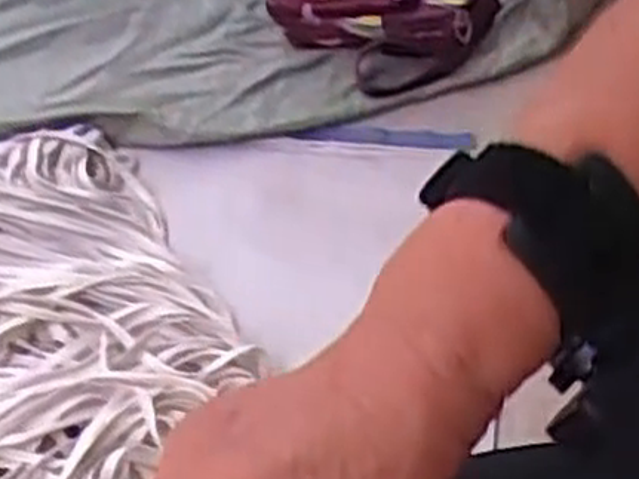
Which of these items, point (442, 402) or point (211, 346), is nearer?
point (442, 402)

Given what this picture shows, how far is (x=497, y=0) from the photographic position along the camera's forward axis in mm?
1052

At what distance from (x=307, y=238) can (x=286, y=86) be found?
0.16 m

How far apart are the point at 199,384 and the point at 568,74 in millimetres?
472

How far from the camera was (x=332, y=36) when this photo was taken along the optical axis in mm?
1023

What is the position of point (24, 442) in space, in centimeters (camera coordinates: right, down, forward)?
(-20.2, 14.1, 78.4)

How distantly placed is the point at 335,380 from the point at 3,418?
1.812 feet

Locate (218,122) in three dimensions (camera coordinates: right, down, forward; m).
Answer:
(-0.084, -0.099, 0.975)

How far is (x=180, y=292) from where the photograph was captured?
86.2 cm

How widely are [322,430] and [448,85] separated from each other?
752mm

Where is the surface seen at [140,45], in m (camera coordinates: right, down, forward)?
(-0.160, -0.175, 1.054)

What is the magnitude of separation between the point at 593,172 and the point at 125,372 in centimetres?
55.6

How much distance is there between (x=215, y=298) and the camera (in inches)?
33.94

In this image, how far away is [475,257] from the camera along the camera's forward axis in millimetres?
287

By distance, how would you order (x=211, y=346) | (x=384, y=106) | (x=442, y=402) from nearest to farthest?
1. (x=442, y=402)
2. (x=211, y=346)
3. (x=384, y=106)

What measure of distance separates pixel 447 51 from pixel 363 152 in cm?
12.9

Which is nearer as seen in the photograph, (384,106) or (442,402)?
(442,402)

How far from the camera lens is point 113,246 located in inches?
35.23

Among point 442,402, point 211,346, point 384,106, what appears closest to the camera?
point 442,402

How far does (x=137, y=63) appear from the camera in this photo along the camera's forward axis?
104.2 cm

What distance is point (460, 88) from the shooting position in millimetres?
997

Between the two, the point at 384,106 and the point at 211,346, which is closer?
the point at 211,346

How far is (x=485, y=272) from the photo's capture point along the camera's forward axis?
0.28 meters
